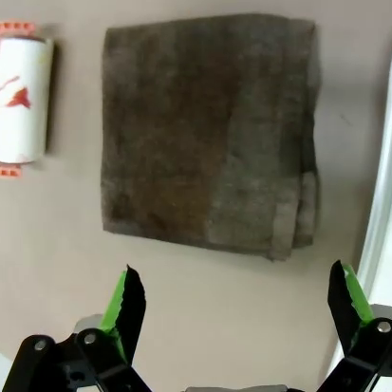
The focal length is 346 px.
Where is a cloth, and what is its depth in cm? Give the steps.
Location: (204, 127)
Edges: (209, 247), (211, 17)
Apparent size = sqrt((211 - 209)**2 + (247 - 17)**2) = 230 px
True size ~ 16.4 cm
Distance from the camera = focal length * true size / apparent size = 346 * 16.4 / 230 = 24.7 cm
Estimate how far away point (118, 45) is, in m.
0.252
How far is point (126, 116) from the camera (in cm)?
25.7
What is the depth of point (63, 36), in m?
0.280
